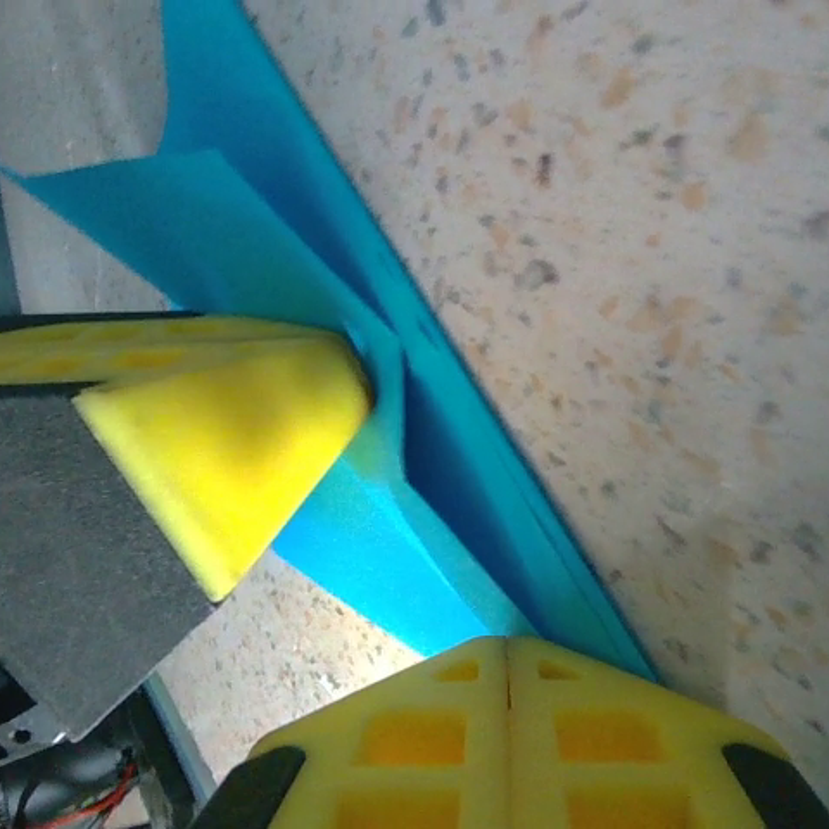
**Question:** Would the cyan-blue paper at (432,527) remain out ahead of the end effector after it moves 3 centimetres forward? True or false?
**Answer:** False.

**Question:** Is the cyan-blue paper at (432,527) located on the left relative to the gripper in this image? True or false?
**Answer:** True.

